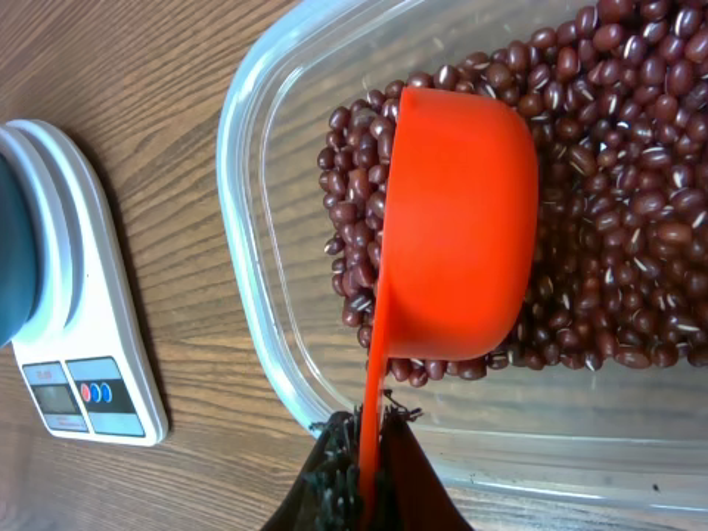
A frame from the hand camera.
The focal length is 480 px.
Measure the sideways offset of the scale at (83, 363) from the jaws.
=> left: 192 millimetres
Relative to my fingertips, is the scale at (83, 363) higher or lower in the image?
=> higher
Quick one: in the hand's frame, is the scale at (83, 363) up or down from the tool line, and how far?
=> down: 115 millimetres
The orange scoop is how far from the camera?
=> roughly 96 millimetres
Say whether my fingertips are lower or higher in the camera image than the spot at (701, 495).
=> higher
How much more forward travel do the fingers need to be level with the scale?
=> roughly 179 millimetres
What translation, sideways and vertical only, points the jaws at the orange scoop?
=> right: 16 millimetres and up: 39 millimetres
